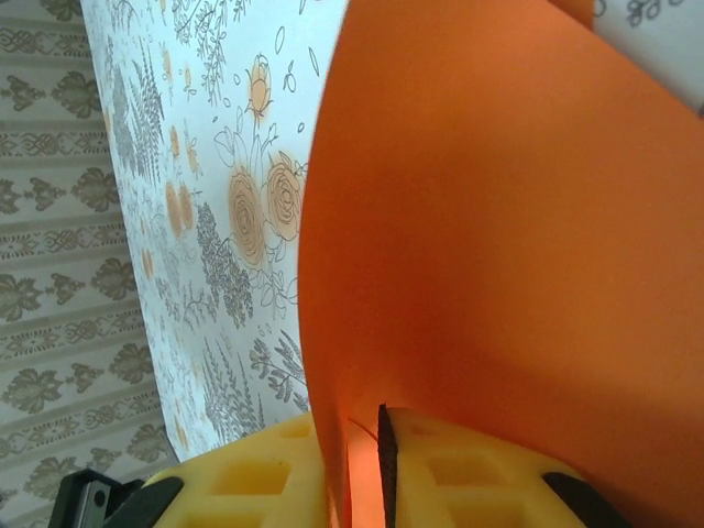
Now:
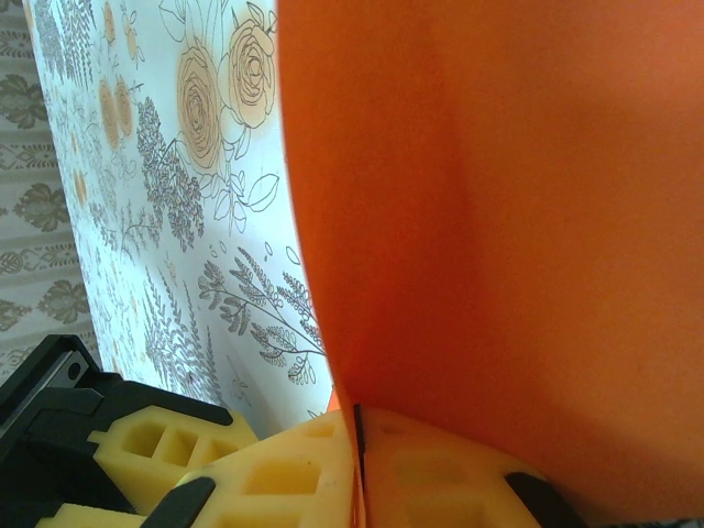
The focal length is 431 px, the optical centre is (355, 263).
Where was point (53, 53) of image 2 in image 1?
[126, 153]
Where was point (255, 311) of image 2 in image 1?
[296, 383]
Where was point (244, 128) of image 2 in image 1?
[281, 239]
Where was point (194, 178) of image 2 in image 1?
[244, 271]
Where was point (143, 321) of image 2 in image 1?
[203, 385]
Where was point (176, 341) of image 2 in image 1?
[232, 404]
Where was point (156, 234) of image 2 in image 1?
[214, 311]
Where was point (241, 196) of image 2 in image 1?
[281, 290]
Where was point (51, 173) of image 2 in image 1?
[121, 248]
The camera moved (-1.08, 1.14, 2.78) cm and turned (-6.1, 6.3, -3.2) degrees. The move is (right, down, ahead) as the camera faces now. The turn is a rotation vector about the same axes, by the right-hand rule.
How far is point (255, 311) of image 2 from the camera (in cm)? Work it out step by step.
Match in image 1: (296, 383)
Lens distortion: small
Without the rotation = (296, 383) rotated by (6.1, -6.3, 3.2) degrees = (243, 332)
Shift in y = 332 - 311 = 21 px
Pixels from centre = 332 - 263 = 69 px
Depth = (focal length * move down - pixels from centre * move ahead) / shift = (431 * 1.14 - 69 * 2.78) / 21 = (491.34 - 191.82) / 21 = 299.52 / 21 = 14.3 cm
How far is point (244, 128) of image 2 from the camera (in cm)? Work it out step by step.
Match in image 1: (281, 239)
Lens distortion: small
Without the rotation = (281, 239) rotated by (6.1, -6.3, 3.2) degrees = (233, 186)
Shift in y = 186 - 128 = 58 px
Pixels from centre = 186 - 263 = -77 px
Depth = (focal length * move down - pixels from centre * move ahead) / shift = (431 * 1.14 - (-77) * 2.78) / 58 = (491.34 - (-214.06)) / 58 = 705.4 / 58 = 12.2 cm
